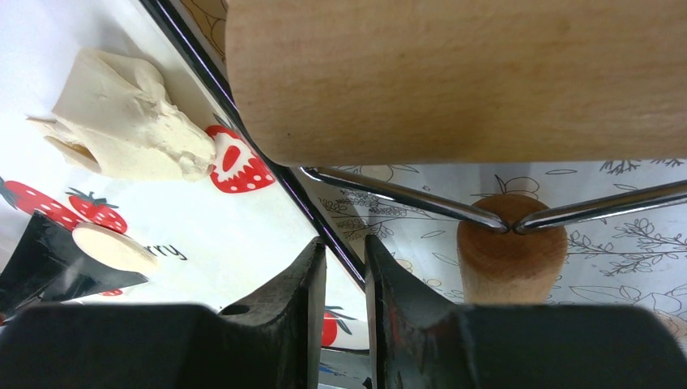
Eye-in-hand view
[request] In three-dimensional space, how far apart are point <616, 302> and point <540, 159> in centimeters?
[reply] Approximately 13.1 centimetres.
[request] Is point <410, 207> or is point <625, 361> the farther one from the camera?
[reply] Point <410, 207> is further.
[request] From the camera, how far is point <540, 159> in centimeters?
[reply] Around 5.7 centimetres.
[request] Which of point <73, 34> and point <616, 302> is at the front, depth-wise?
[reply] Point <73, 34> is closer.
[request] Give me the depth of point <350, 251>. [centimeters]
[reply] About 14.8 centimetres from the camera.
